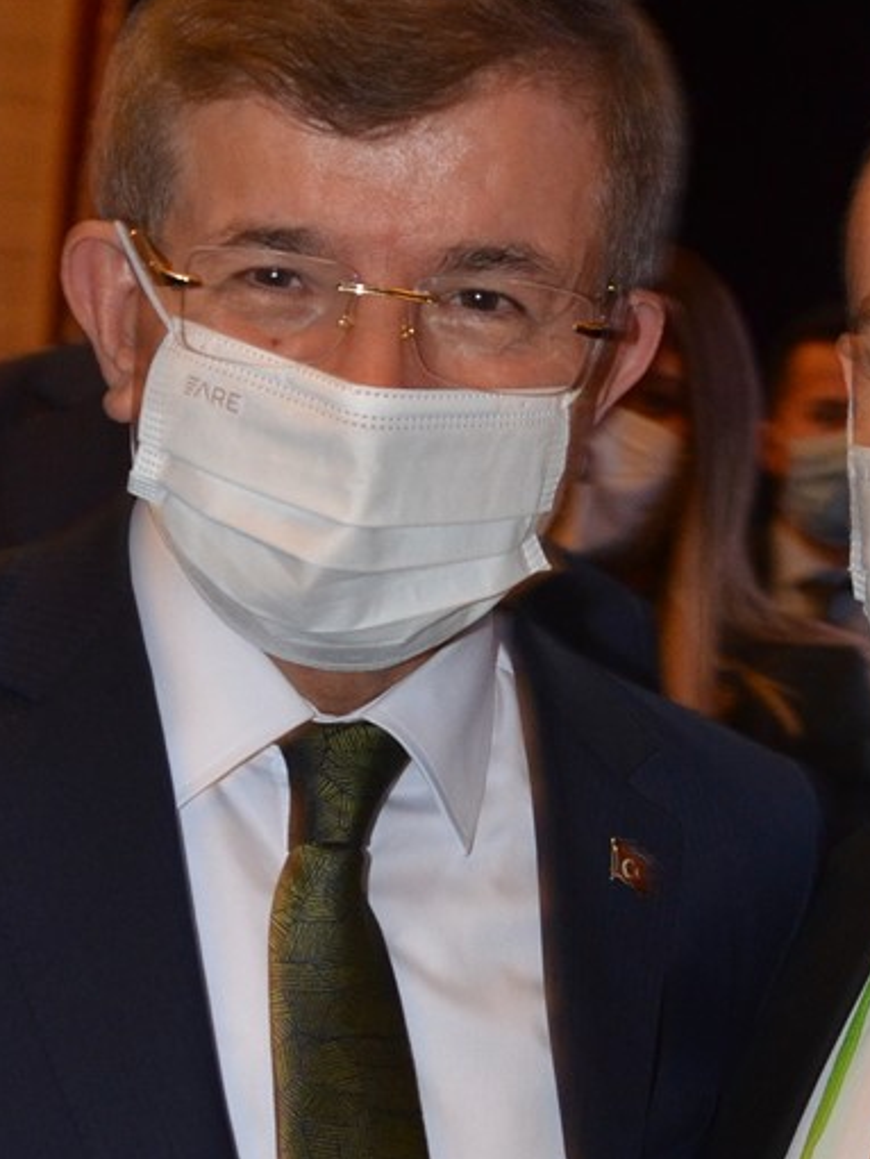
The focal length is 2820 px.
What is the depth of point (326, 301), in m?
0.929
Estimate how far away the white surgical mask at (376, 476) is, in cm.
93.6
